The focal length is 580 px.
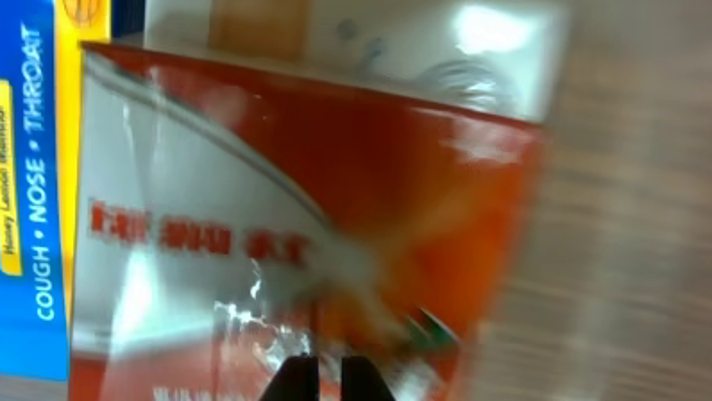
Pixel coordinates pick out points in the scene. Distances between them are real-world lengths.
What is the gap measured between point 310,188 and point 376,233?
1.7 cm

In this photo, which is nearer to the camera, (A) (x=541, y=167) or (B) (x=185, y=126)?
(B) (x=185, y=126)

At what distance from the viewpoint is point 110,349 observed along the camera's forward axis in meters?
0.130

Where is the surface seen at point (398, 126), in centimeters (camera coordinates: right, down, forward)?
(0.8, -1.5, 12.1)

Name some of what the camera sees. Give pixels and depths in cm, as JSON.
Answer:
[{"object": "orange-red box", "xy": [287, 231], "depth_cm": 12.4}]

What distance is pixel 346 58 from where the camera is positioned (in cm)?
12.7

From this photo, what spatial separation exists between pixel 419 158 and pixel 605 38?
0.216ft

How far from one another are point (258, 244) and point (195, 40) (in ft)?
0.150

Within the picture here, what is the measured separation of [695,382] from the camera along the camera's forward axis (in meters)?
0.188

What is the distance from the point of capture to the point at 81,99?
11.8 centimetres

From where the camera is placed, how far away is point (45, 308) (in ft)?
0.461

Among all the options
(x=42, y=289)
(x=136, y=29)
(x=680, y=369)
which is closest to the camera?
(x=136, y=29)

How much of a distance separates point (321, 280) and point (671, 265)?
0.360ft

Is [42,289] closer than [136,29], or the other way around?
[136,29]

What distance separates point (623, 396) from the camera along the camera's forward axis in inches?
7.49

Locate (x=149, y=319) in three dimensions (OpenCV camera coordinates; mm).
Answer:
(-46, 26, 128)

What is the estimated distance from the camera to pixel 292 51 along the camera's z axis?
0.126 metres

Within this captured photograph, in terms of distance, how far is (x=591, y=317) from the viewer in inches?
7.10
